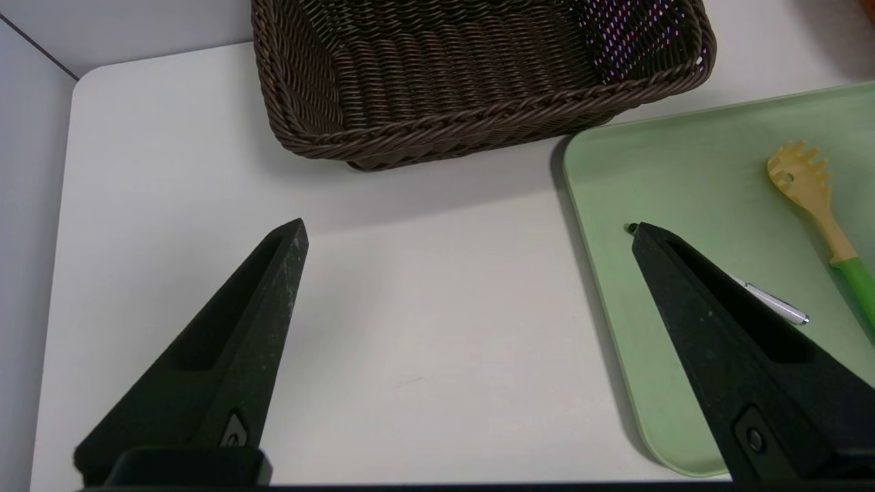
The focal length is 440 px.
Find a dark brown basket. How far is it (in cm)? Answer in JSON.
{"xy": [408, 80], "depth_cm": 39.1}
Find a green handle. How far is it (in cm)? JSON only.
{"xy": [852, 267], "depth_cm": 32.1}
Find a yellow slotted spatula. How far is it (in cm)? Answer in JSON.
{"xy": [797, 175], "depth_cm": 34.8}
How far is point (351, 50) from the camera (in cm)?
40.3
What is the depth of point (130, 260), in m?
0.359
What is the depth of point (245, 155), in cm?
38.7
